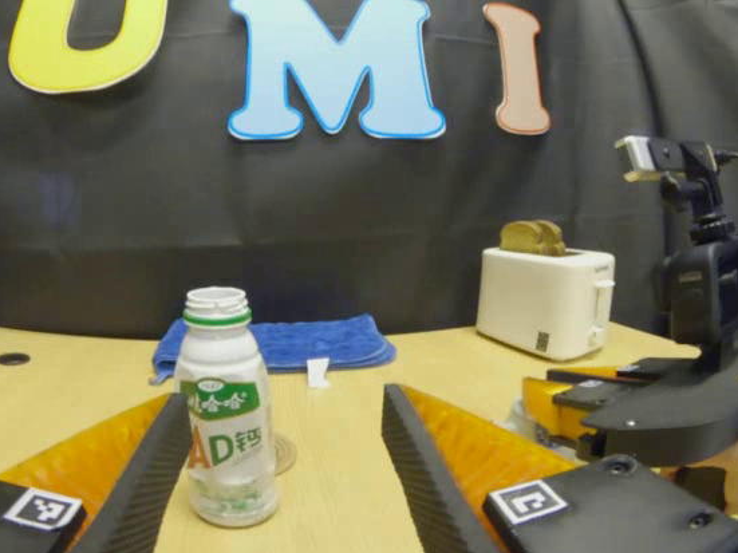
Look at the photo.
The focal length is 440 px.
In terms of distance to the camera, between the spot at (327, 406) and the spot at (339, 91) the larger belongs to the spot at (339, 91).
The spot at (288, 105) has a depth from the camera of 62.3 centimeters.
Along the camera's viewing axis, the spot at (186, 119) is 59.0 centimeters out.
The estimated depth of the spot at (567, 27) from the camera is 72.4 centimeters.
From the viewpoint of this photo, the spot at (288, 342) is 63.7 centimeters away.
